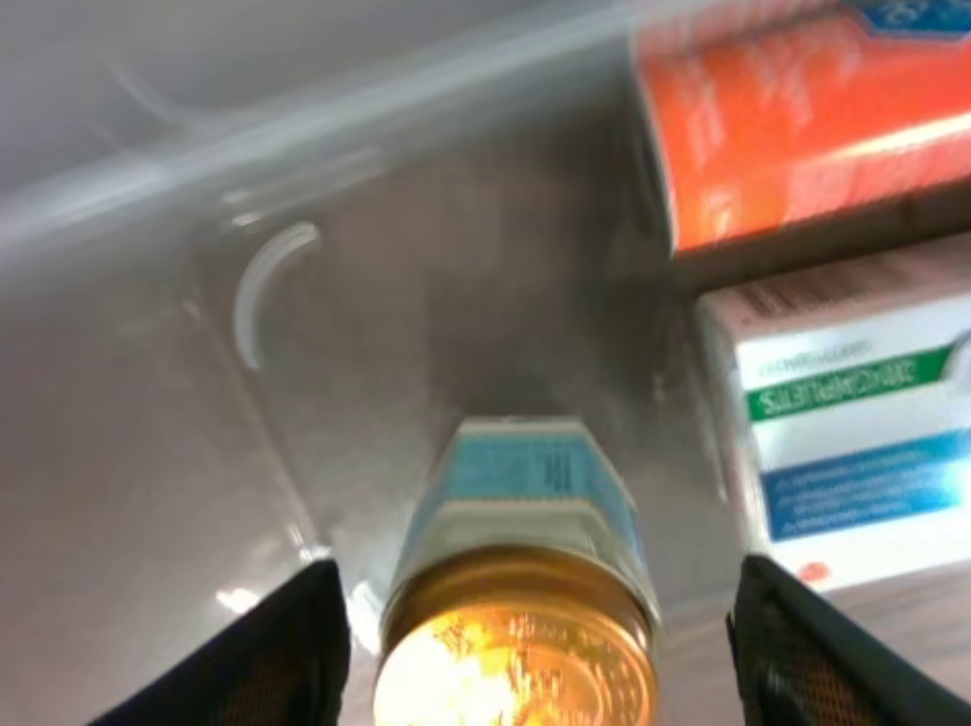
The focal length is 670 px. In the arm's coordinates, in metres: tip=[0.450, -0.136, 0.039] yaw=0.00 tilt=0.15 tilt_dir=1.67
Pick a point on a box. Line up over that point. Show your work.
Box: at (957, 376)
Going straight down, the gripper lands at: (540, 593)
Gap right in the picture ~ 0.064 m
Gap up in the picture ~ 0.029 m
Picture right, in the arm's axes = (cos(yaw), sin(yaw)) = (cos(0.00), sin(0.00)) = (1.000, 0.000)
Picture up, in the arm's axes = (-sin(yaw), cos(yaw)) = (0.000, 1.000)
Move = gap right * picture right + gap up * picture up = 0.064 * (1.000, 0.000) + 0.029 * (0.000, 1.000) = (0.064, 0.029) m
Target = tip + move = (0.450, -0.136) + (0.064, 0.029) = (0.514, -0.107) m
Length of the move = sqrt(0.064**2 + 0.029**2) = 0.070 m
Lined up already (within 0.02 m)? 0.070 >= 0.02, so no
